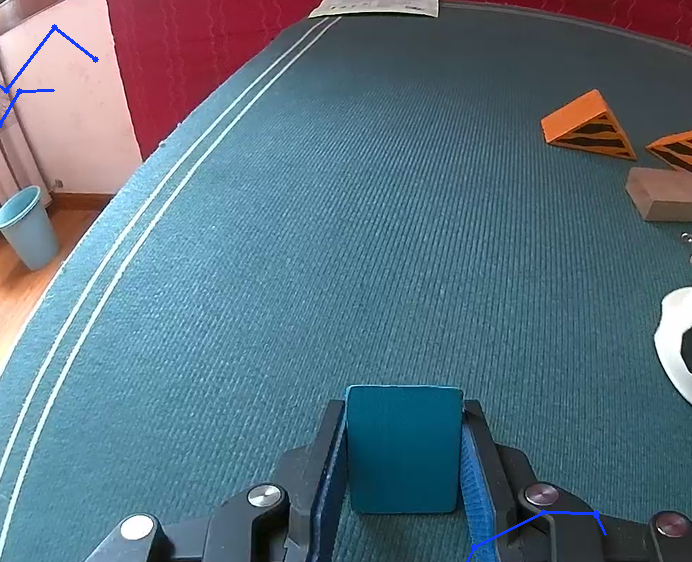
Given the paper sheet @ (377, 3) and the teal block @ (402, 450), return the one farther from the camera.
The paper sheet
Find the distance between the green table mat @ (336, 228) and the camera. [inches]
About 6.7 inches
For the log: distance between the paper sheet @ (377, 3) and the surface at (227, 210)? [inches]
About 13.7 inches
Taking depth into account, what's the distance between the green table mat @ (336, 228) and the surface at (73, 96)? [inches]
About 46.7 inches
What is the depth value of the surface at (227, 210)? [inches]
About 7.3 inches
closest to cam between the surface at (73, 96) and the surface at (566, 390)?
The surface at (566, 390)
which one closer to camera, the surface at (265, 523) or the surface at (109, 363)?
The surface at (265, 523)
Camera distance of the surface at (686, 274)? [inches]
About 5.4 inches
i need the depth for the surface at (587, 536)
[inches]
About 2.2 inches
